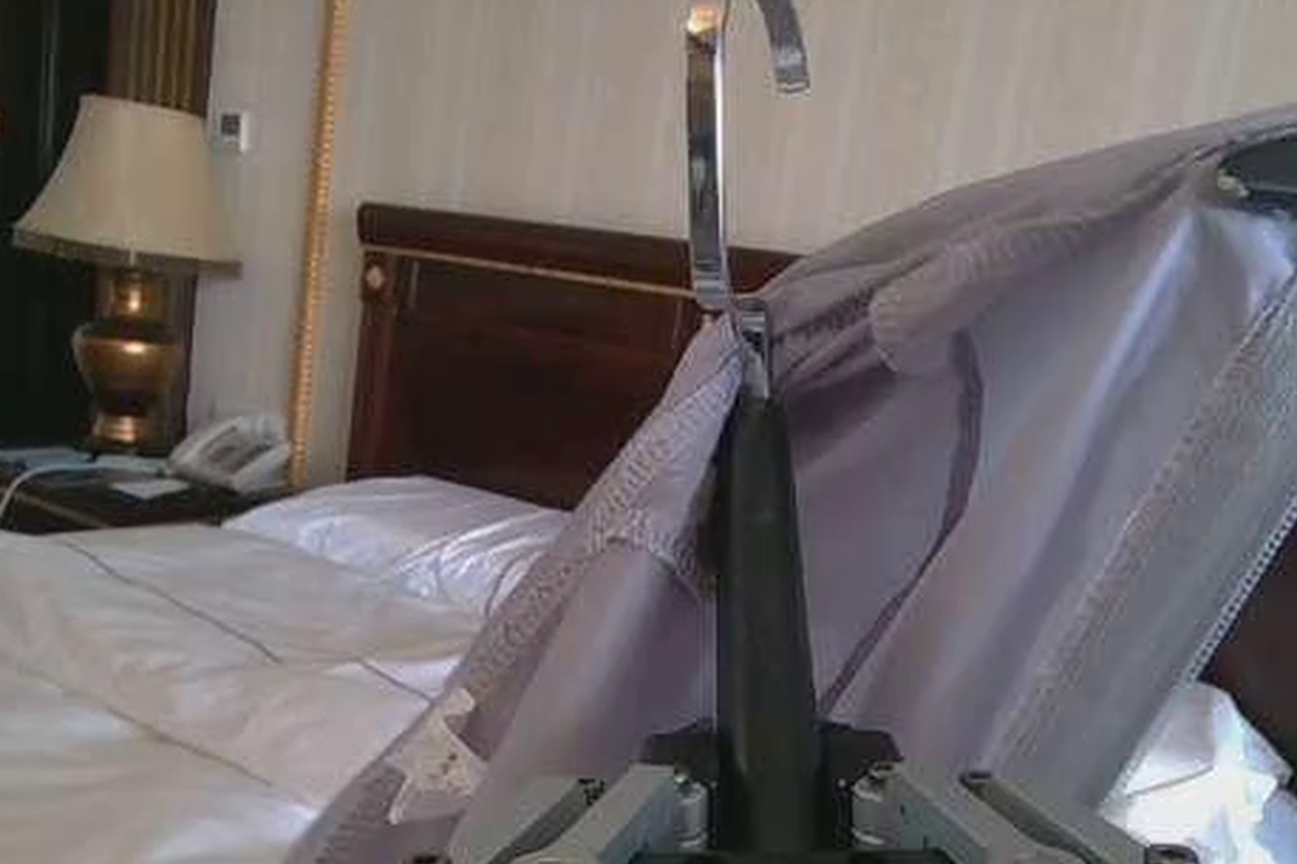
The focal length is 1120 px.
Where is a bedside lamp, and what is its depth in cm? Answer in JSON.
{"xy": [126, 202], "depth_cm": 222.5}
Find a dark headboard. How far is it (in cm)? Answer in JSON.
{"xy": [516, 344], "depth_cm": 215.9}
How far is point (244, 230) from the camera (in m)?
2.541
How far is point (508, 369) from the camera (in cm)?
217.5
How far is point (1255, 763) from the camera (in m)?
1.455
